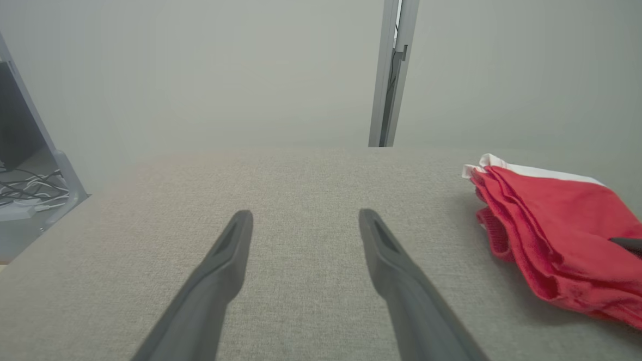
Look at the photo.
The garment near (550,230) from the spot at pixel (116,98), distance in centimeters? Just about 89.6 cm.
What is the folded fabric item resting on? It is resting on the flat beige surface.
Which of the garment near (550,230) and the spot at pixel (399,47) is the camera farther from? The spot at pixel (399,47) is the more distant one.
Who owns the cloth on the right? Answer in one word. Unknown
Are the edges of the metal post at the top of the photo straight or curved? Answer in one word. Straight
